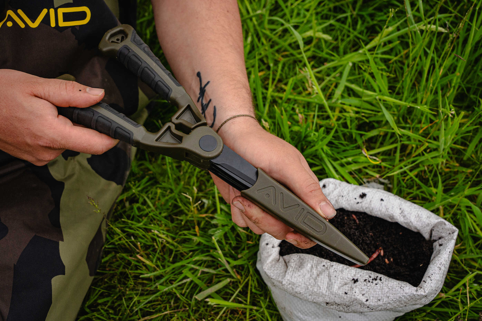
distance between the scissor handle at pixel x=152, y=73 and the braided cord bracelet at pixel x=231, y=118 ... 12.1 cm.
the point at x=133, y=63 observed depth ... 47.3 cm.
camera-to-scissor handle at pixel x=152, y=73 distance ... 46.5 cm.
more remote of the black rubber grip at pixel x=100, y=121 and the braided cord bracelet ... The braided cord bracelet.
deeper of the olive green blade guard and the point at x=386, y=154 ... The point at x=386, y=154.
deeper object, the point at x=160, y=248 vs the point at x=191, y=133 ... The point at x=160, y=248.
